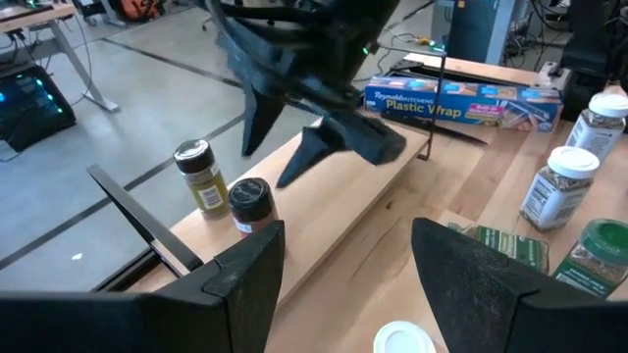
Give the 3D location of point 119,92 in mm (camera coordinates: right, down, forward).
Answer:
(-1839, -809, 2939)

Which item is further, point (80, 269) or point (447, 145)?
point (80, 269)

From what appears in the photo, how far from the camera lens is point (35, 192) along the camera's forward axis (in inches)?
75.77

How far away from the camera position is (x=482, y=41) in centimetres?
208.1

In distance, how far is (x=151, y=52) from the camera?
3704 mm

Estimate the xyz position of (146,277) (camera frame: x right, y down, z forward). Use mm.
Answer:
(-230, 133, 429)

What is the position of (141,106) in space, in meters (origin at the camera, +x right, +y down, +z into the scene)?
(-1.485, -0.621, 2.686)

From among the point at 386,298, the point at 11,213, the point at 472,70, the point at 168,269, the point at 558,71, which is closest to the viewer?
the point at 386,298

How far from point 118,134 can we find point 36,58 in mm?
811

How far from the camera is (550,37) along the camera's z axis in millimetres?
2653

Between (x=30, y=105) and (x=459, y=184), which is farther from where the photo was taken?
(x=30, y=105)

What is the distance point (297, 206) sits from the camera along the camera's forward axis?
0.437 metres

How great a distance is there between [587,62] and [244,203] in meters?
0.581

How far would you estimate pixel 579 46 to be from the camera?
19.48 inches

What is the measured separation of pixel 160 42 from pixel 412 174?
14.254 ft

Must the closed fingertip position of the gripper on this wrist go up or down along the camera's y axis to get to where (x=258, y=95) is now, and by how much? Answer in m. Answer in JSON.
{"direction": "up", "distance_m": 0.089}

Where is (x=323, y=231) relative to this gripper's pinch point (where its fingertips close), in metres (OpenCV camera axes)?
(-0.001, 0.047, 0.290)

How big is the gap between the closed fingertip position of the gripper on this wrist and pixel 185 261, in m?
0.151

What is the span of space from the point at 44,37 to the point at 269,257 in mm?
3342

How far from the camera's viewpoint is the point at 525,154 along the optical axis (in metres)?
0.528

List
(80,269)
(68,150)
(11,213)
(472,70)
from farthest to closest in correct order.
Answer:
(68,150), (11,213), (80,269), (472,70)

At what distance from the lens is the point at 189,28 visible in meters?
4.241

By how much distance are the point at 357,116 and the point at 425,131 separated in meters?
0.423

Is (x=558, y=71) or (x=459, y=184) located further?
(x=558, y=71)

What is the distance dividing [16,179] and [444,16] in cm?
312.3

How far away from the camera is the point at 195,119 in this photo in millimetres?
2412

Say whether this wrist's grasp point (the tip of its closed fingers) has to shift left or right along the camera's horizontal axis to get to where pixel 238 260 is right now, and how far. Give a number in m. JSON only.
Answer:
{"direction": "left", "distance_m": 0.028}
